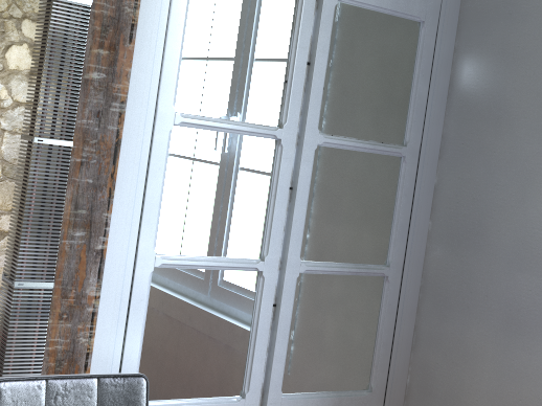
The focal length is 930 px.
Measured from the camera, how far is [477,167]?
325cm

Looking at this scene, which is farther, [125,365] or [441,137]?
[441,137]

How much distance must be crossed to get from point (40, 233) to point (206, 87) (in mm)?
678

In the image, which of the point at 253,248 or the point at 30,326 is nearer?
the point at 30,326

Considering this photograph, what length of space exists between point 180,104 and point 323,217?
2.23 feet

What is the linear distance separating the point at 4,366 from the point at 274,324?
3.04ft

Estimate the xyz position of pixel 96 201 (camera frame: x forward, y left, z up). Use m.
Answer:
(2.64, 0.50, 0.00)

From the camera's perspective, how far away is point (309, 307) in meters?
3.16

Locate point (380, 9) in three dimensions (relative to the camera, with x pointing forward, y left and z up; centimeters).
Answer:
(316, -38, 66)

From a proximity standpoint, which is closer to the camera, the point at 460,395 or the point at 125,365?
the point at 125,365

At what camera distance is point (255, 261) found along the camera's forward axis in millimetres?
3006

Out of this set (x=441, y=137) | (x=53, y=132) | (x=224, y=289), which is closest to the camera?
(x=53, y=132)

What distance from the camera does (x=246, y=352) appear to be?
9.97 feet

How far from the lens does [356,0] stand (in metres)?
3.08

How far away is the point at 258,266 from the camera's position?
3003 millimetres

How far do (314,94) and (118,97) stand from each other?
710 mm

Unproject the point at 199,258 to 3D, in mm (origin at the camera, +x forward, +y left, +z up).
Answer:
(2881, 223, -173)

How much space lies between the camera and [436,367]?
11.0 ft

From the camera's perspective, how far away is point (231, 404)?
9.90 feet

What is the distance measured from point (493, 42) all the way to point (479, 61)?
0.27 ft

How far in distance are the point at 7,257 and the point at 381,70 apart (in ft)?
4.66

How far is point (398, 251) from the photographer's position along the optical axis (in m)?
3.35

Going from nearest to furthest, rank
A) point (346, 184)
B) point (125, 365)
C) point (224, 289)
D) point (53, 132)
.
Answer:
point (53, 132) → point (125, 365) → point (224, 289) → point (346, 184)
